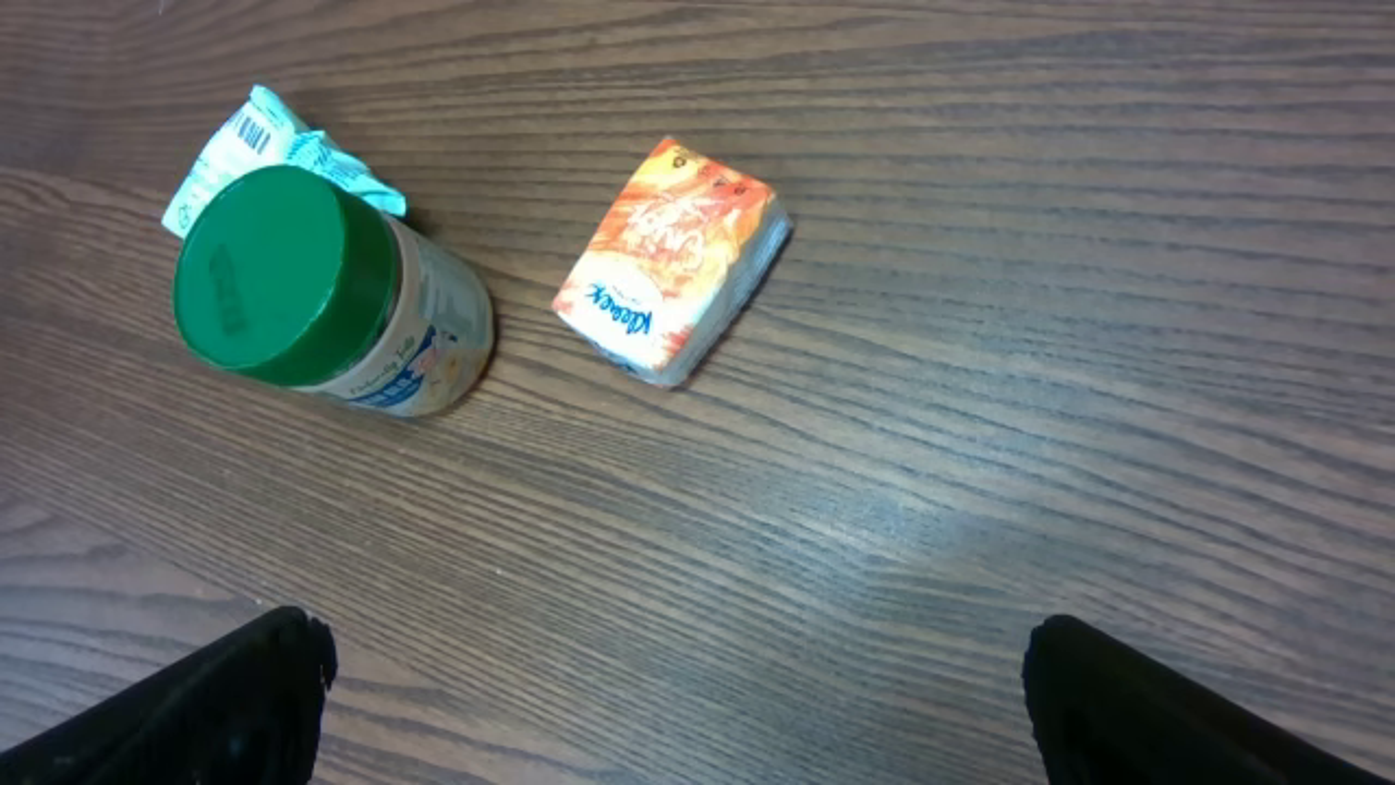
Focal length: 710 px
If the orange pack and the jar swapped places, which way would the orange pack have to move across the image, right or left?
left
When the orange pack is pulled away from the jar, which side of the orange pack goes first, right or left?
right
